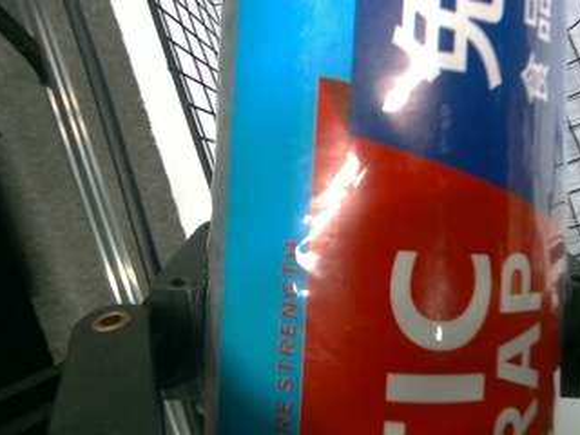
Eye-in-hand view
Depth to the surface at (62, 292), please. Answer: 1.13 meters
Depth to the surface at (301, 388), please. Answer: 0.06 meters
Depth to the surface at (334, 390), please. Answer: 0.05 meters
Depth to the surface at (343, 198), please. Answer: 0.05 meters
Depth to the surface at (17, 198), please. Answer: 1.18 meters
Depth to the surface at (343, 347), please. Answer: 0.05 meters
